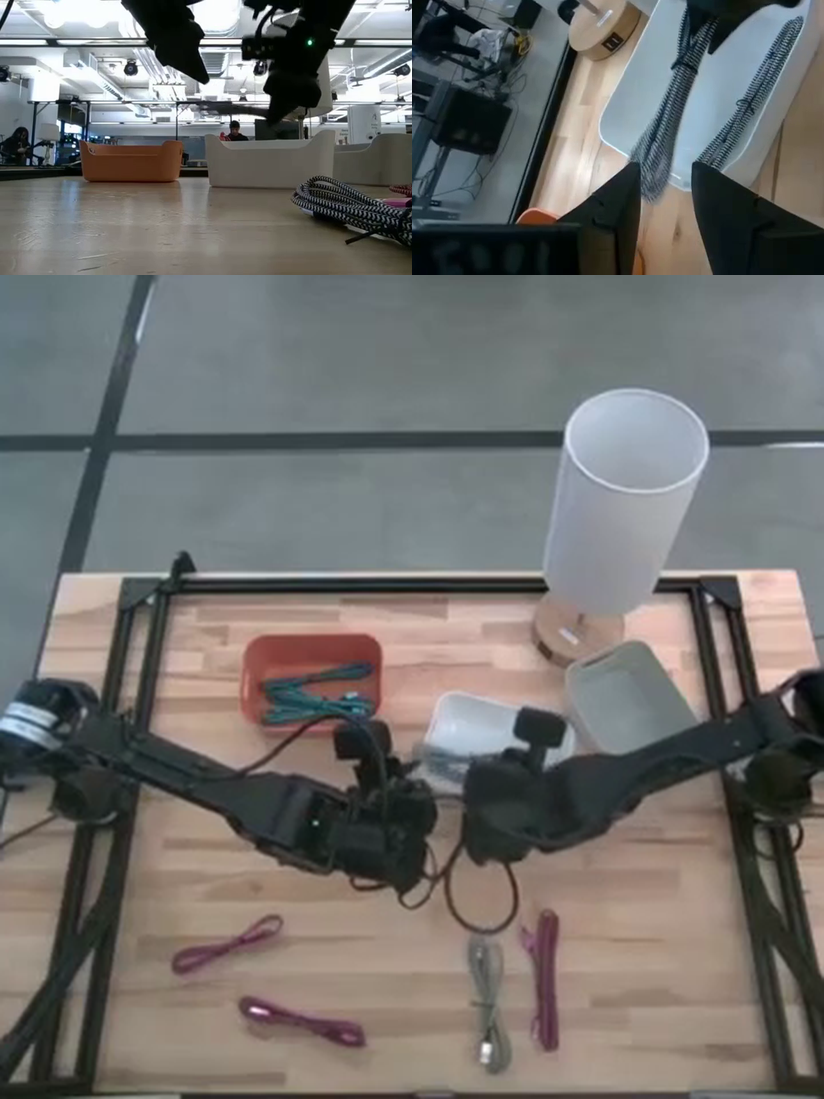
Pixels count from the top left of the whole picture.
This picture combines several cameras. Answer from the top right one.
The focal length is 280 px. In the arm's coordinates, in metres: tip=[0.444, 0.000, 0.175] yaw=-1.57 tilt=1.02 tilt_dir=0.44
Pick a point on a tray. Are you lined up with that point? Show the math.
Tray: at (620, 122)
Spot straight below the gripper: (765, 230)
Gap right in the image ≈ -0.105 m
Gap up in the image ≈ 0.107 m
Image right, in the arm's axes = (cos(yaw), sin(yaw)) = (cos(-1.57), sin(-1.57)) = (0.001, -1.000)
Image up, in the arm's axes = (-sin(yaw), cos(yaw)) = (1.000, 0.001)
Move = gap right * image right + gap up * image up = -0.105 * (0.001, -1.000) + 0.107 * (1.000, 0.001) = (0.107, 0.105) m
Goal = tip + move = (0.444, 0.000) + (0.107, 0.105) = (0.551, 0.105) m
Length of the move = sqrt(0.107^2 + 0.105^2) = 0.150 m
Lined up (within 0.02 m)? 0.150 >= 0.02, so no
